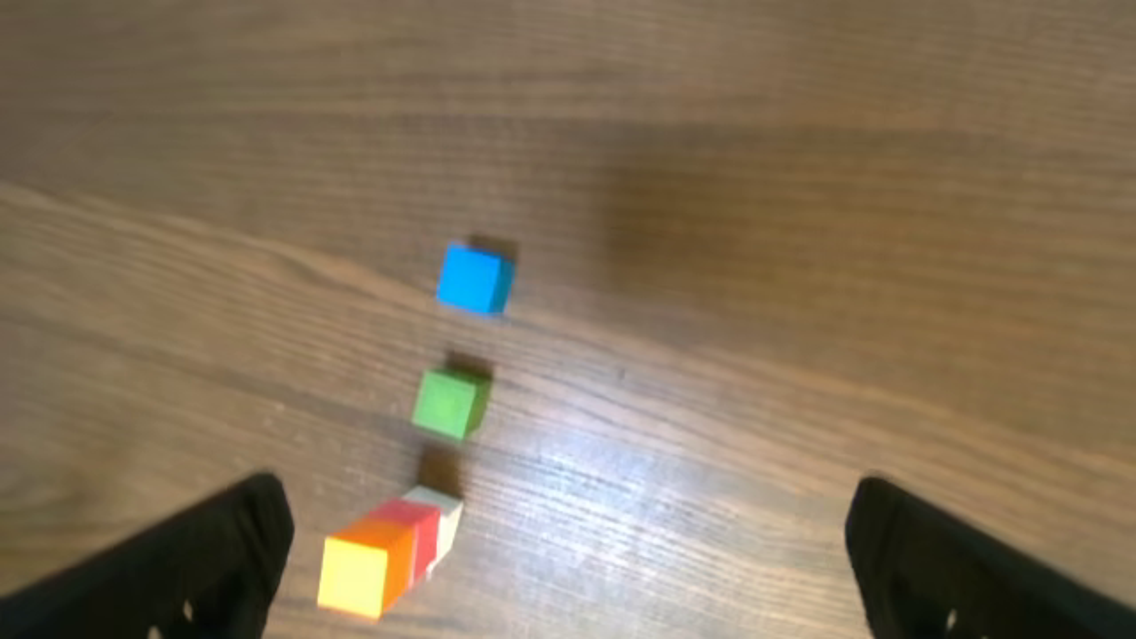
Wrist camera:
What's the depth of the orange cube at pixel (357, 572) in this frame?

Its depth is about 22.4 cm.

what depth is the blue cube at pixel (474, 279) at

Approximately 27.9 cm.

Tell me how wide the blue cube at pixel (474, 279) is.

3.6 cm or so.

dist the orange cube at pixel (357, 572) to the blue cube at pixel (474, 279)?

Looks like 13.5 cm.

